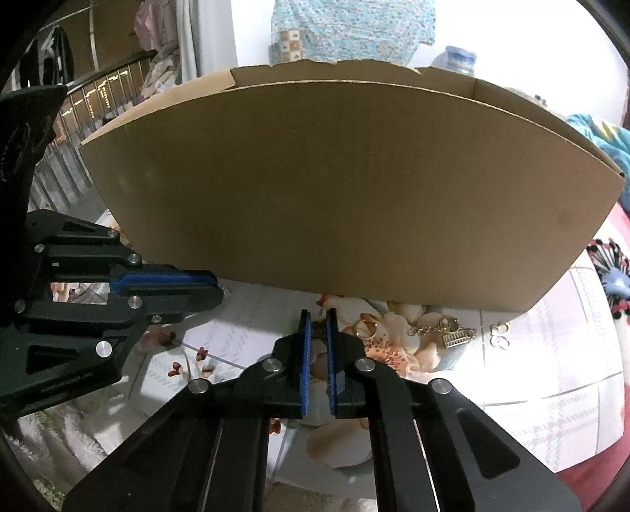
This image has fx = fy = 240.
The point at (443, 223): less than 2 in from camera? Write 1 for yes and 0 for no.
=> 0
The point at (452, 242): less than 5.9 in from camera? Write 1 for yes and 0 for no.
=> 1
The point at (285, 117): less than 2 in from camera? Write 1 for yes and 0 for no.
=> 0
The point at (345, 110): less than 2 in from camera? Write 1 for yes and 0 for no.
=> 0
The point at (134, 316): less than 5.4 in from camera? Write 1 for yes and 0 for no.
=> 1
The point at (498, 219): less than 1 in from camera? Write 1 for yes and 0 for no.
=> 0
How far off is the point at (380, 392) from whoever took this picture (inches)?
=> roughly 2.6 in
